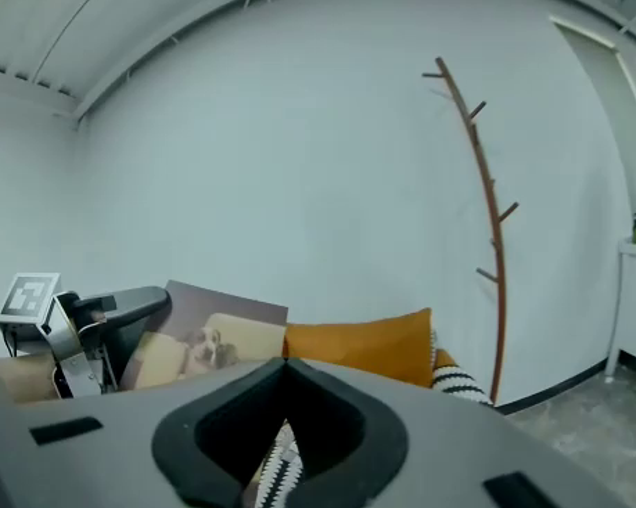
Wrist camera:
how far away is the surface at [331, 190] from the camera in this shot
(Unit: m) 0.88 meters
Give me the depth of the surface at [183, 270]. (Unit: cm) 107 centimeters
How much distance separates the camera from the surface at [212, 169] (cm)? 100 centimeters
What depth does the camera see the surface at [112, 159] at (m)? 1.09 meters
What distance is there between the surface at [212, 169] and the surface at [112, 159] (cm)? 107 centimeters
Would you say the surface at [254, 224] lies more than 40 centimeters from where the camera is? yep
